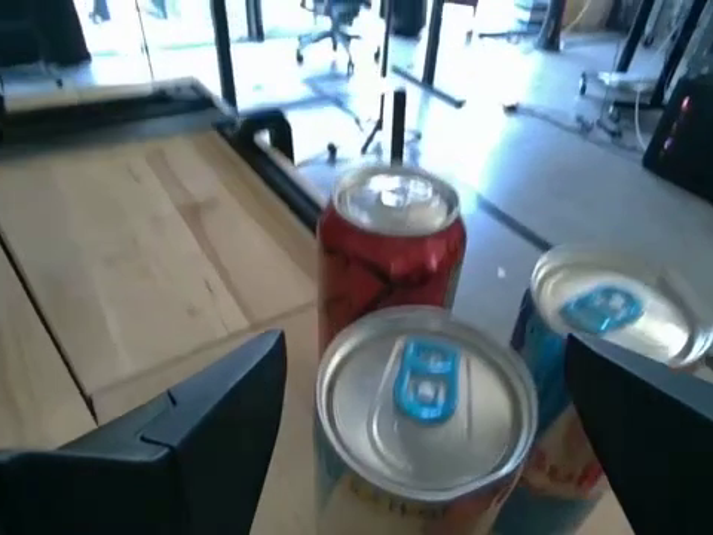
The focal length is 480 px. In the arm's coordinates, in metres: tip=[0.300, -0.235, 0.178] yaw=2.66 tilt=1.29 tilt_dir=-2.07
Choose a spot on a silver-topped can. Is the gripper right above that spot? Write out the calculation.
Silver-topped can: at (427, 404)
Spot straight below the gripper: (432, 387)
Error right in the image ~ -0.001 m
Error up in the image ~ -0.005 m
Image right, in the arm's axes = (cos(yaw), sin(yaw)) = (cos(2.66), sin(2.66)) = (-0.886, 0.463)
Image up, in the arm's axes = (-sin(yaw), cos(yaw)) = (-0.463, -0.886)
Move = error right * image right + error up * image up = -0.001 * (-0.886, 0.463) + (-0.005) * (-0.463, -0.886) = (0.003, 0.004) m
Goal = tip + move = (0.300, -0.235) + (0.003, 0.004) = (0.303, -0.231) m
Length of the move = sqrt(0.003**2 + 0.004**2) = 0.005 m
Lined up (within 0.02 m)? 0.005 < 0.02, so yes
